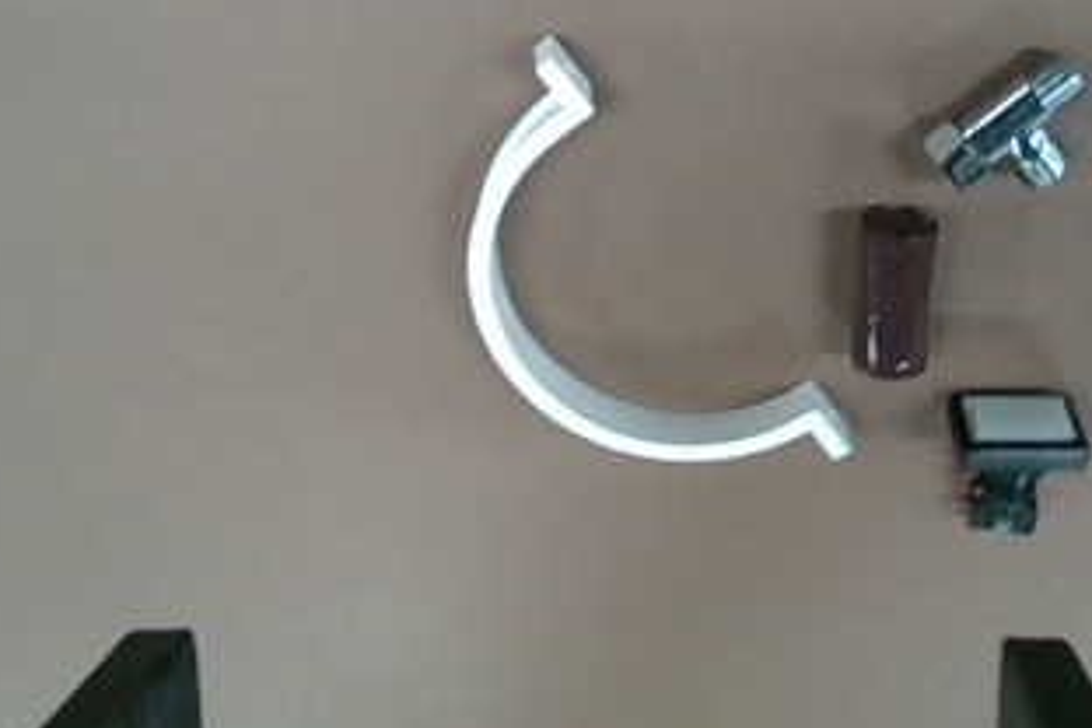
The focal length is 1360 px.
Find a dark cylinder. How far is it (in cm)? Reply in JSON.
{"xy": [894, 229], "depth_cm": 49.7}
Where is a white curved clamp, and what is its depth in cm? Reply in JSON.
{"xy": [652, 432], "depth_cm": 54.0}
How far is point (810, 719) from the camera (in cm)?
62.1
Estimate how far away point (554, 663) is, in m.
0.607
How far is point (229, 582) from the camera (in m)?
0.588
